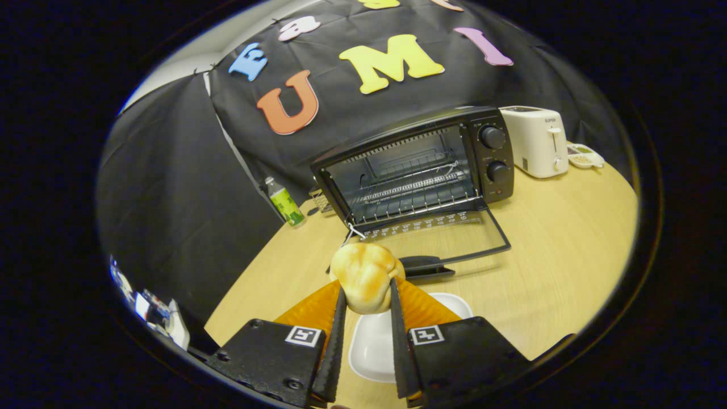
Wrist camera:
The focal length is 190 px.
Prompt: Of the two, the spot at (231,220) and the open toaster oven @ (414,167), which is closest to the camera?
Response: The open toaster oven @ (414,167).

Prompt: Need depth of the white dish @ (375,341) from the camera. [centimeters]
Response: 16.0 centimeters.

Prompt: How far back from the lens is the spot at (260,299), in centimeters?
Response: 30.9 centimeters.

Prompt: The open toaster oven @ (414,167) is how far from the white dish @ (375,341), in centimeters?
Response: 44.1 centimeters.

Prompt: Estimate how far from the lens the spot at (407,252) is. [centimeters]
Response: 29.2 centimeters.

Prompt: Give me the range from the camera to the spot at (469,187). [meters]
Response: 0.313 meters.

